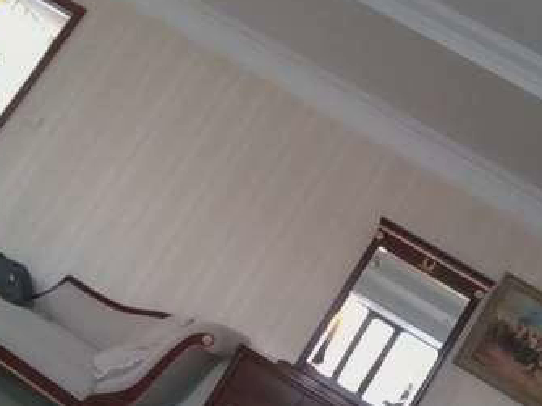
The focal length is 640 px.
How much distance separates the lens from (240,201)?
3.86m

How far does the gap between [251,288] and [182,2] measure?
1.82m

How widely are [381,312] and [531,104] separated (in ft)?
4.56

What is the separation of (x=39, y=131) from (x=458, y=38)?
8.543ft

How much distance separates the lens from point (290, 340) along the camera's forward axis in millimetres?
3576

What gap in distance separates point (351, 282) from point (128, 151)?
157.5cm

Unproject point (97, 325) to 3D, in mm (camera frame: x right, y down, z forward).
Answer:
(-959, 694, 3646)

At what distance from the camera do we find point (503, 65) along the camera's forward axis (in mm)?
2770

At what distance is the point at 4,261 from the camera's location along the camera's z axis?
147.25 inches

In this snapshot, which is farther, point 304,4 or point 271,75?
point 271,75

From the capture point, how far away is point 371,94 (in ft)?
12.38

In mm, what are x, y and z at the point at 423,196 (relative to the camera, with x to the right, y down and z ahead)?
(895, -37, 3709)

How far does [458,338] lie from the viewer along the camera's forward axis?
11.219 ft

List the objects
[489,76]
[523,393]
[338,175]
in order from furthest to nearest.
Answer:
[338,175], [523,393], [489,76]

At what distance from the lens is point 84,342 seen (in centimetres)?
354.3

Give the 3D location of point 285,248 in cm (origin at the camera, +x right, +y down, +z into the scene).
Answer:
(9.1, 26.8, 373.8)

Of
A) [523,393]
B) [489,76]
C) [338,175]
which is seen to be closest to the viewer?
[489,76]

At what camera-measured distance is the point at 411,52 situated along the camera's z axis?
121.10 inches

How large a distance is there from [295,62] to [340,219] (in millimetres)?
996

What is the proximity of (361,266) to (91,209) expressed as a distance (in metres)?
1.65

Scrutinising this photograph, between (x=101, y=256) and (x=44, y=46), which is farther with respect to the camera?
(x=44, y=46)

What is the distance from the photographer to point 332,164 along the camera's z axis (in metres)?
3.85
